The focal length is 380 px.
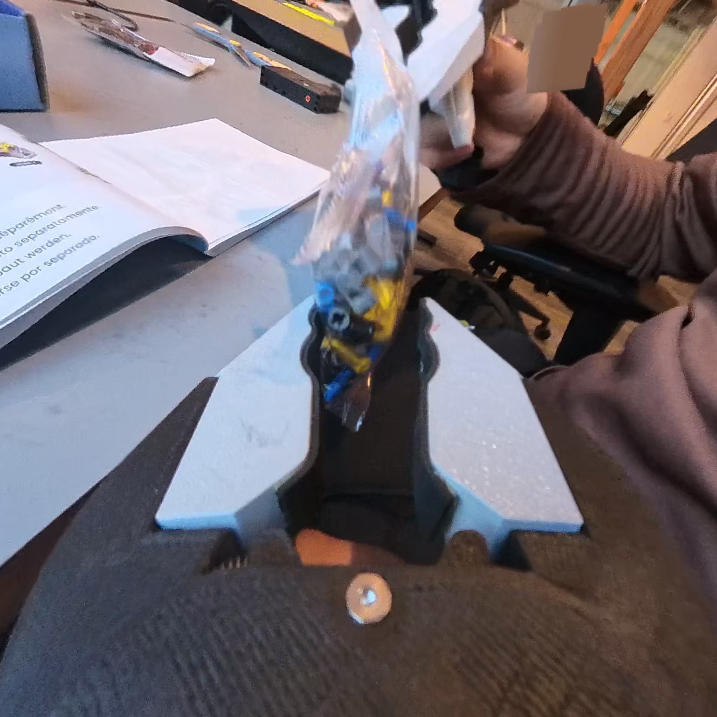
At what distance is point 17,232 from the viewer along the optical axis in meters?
0.144

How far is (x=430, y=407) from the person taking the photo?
8.5cm

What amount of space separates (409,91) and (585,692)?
0.129 m

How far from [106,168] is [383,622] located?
0.292 metres

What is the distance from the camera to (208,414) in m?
0.085

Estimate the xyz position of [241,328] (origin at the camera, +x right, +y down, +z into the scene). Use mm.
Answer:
(-56, -16, 183)

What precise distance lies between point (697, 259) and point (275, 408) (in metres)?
0.444

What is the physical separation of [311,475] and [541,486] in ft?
0.140

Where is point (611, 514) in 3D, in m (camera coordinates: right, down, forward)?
(0.043, 0.026, 0.064)

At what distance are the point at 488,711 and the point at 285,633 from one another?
0.024m

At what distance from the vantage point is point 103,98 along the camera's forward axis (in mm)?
319

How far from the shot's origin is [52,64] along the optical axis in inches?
13.18

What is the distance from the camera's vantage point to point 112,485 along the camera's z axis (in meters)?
0.071

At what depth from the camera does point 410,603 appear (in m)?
0.051

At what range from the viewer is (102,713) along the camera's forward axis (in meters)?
0.044

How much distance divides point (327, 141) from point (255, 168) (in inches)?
6.78

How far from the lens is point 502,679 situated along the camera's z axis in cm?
4.5

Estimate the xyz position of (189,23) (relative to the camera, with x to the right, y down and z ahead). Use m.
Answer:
(-0.315, -0.633, 0.677)
